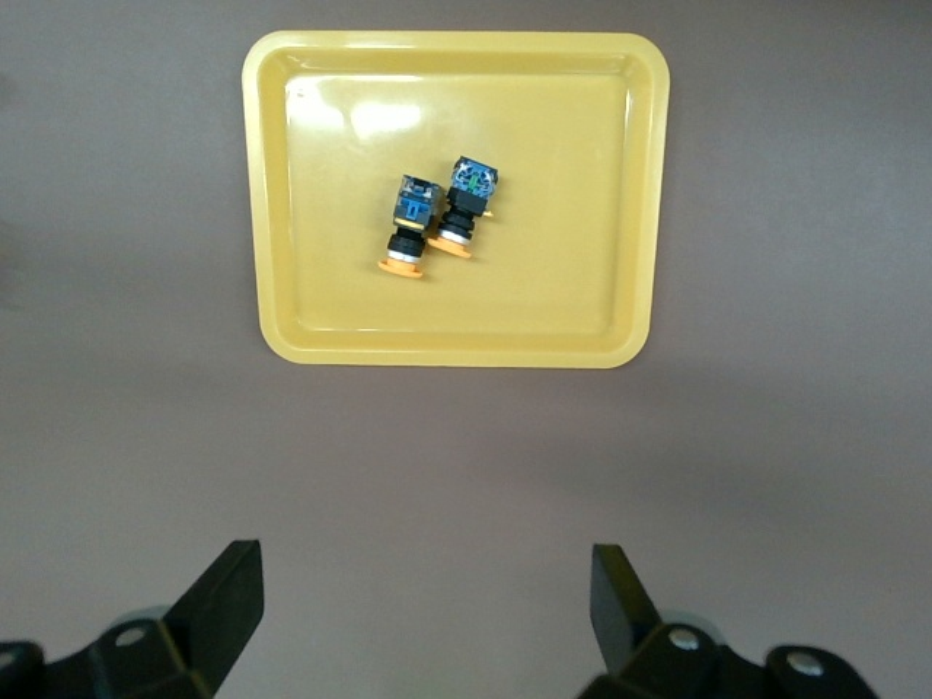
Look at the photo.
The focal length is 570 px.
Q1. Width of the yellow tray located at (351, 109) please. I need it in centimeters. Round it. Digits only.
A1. 33

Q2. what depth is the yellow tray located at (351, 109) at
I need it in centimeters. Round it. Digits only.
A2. 47

